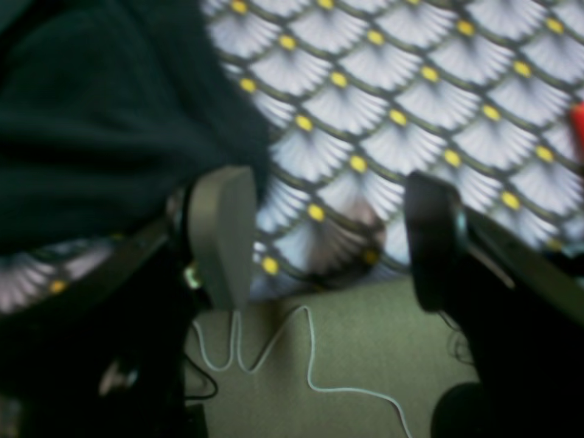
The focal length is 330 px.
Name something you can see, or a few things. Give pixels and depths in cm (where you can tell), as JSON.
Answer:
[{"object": "thin white cable", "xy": [312, 348]}, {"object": "T-shirt", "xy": [59, 134], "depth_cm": 12.3}]

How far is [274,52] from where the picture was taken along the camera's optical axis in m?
0.15

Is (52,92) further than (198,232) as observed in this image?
Yes

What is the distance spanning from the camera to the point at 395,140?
135 millimetres

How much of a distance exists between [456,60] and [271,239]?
0.11 meters

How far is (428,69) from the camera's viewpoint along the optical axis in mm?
139

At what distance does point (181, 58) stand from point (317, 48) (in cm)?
5.6

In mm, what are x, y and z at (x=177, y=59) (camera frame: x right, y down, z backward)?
(-44, -62, -136)

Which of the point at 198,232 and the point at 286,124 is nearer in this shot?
the point at 198,232

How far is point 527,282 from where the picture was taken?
0.06 meters

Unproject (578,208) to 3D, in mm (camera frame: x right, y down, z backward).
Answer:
(117, -4, -124)

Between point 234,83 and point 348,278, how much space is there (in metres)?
0.10

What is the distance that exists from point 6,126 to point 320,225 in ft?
0.37

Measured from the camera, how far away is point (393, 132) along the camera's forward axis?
13.5 cm

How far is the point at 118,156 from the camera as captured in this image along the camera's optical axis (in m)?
0.12

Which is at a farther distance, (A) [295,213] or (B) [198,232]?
(A) [295,213]

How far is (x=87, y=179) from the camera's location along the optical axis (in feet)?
0.40

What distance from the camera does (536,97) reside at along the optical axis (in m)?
0.13
